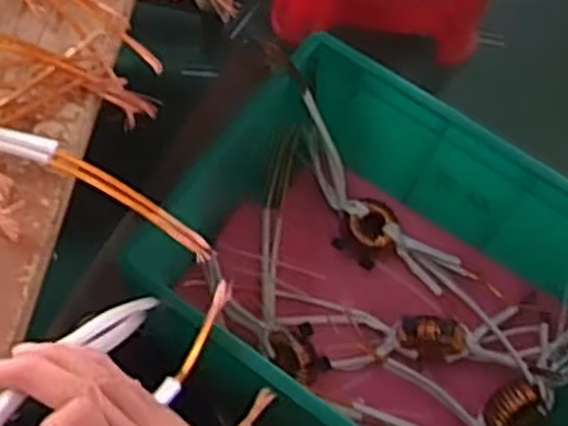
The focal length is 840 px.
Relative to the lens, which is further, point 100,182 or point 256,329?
point 256,329

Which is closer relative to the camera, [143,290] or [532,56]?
[143,290]

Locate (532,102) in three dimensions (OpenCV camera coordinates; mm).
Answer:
(614, -276, 2141)

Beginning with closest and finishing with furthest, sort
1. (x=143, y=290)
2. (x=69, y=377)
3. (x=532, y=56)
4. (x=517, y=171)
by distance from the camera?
(x=69, y=377) → (x=143, y=290) → (x=517, y=171) → (x=532, y=56)

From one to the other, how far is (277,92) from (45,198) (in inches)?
21.11

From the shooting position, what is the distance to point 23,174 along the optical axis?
0.533 metres

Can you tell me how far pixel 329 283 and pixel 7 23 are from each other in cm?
62.2

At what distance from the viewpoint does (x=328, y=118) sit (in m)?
1.130

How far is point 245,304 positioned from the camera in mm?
1062

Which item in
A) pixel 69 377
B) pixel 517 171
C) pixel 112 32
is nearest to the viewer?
pixel 69 377

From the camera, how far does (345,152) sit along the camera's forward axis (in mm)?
1170

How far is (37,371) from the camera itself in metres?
0.376

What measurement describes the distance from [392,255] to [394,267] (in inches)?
0.64

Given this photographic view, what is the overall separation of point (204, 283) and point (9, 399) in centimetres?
69.7

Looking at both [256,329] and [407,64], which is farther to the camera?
[407,64]

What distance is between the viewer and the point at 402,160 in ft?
3.641

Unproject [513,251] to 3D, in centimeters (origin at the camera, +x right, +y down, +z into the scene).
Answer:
(28.3, 4.7, 107.3)

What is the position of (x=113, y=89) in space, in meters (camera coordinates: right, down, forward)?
(-0.118, -0.086, 0.570)

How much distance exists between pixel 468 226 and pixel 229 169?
1.053 ft

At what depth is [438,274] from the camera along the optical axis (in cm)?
111.4

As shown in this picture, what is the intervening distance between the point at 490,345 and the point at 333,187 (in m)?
0.282

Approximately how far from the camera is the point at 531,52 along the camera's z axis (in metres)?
2.079

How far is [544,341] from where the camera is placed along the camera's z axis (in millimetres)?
1058
